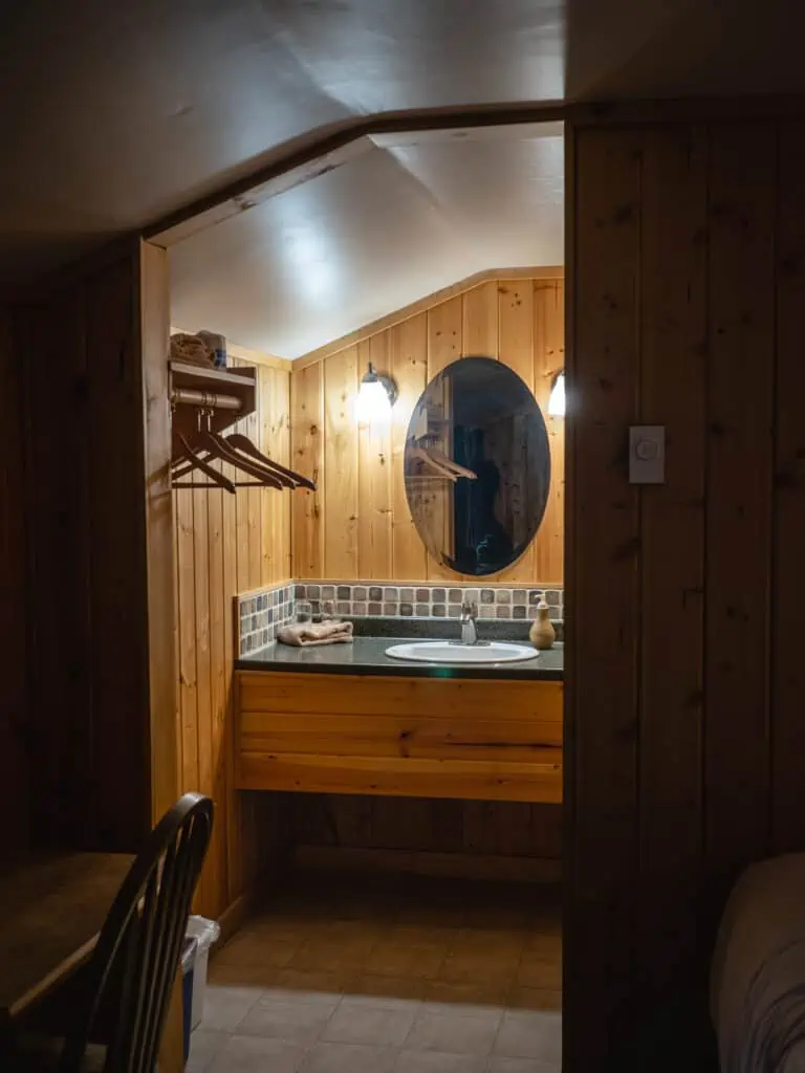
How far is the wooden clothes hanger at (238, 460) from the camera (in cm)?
302.9
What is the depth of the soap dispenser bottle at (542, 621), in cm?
399.4
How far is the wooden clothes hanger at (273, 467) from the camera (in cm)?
308.0
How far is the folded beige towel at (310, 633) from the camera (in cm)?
410.2
